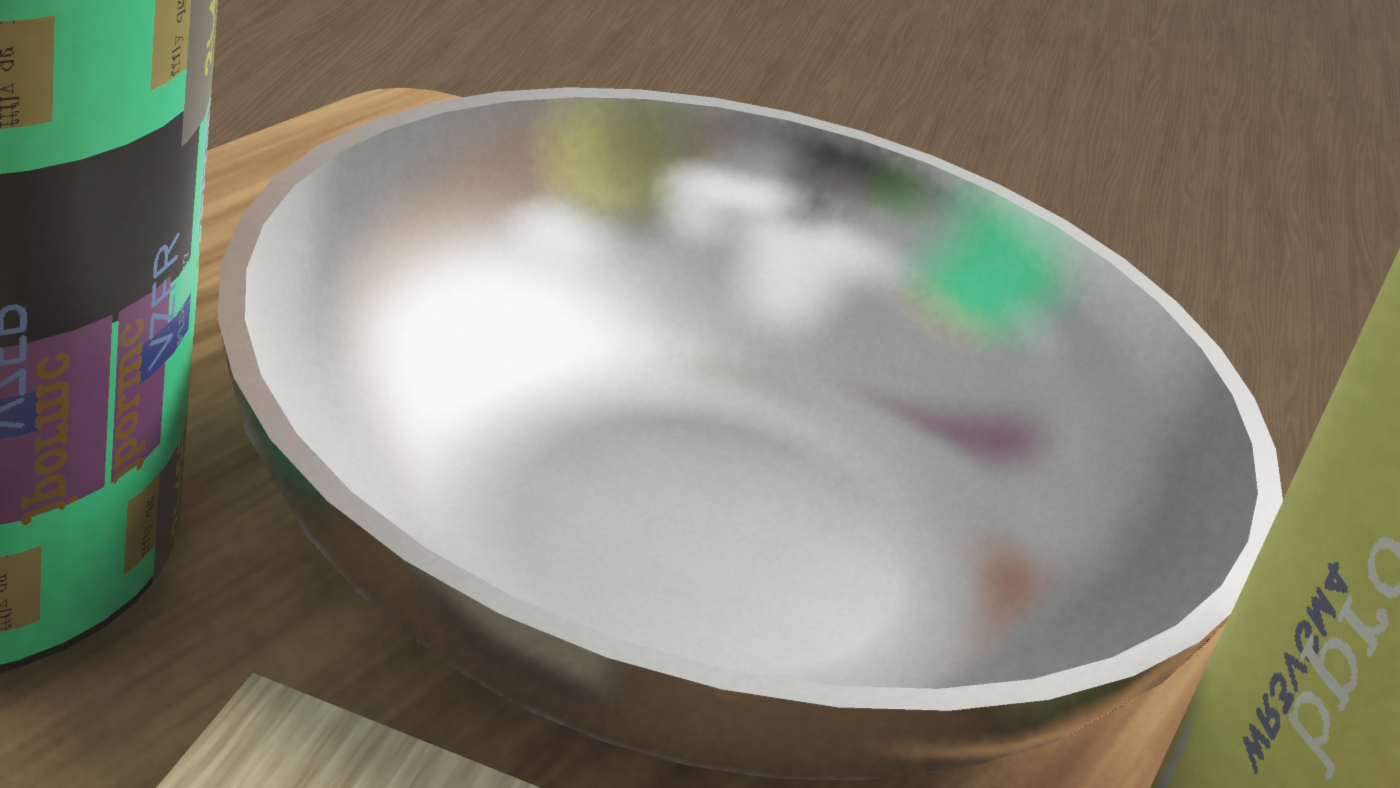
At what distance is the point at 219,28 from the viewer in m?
2.019

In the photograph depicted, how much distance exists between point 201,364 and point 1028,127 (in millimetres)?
2026

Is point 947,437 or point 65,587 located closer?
point 65,587

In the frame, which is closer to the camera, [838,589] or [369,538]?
[369,538]

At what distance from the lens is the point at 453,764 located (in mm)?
197

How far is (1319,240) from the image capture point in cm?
213.9

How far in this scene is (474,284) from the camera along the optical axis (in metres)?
0.278

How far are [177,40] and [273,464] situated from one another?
0.046 meters

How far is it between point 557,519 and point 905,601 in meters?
0.046

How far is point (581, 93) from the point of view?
286 millimetres

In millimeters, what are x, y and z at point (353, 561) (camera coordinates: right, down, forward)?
(-35, 17, 201)

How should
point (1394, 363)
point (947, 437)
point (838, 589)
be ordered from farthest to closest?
point (947, 437)
point (838, 589)
point (1394, 363)

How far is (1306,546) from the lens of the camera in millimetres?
178

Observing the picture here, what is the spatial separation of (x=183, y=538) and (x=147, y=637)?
0.061 ft

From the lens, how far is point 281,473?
8.12 inches

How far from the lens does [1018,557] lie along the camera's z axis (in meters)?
0.262

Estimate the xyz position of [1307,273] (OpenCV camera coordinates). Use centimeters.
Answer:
(63.6, -12.6, 206.6)

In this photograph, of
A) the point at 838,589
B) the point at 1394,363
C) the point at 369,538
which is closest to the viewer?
the point at 1394,363

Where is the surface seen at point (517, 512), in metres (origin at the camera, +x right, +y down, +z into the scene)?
(-0.024, 0.015, 0.254)

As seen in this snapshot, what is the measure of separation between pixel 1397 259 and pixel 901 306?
122mm

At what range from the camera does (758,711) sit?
0.189 meters

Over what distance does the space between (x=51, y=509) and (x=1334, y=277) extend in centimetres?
201.2

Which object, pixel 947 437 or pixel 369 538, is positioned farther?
pixel 947 437
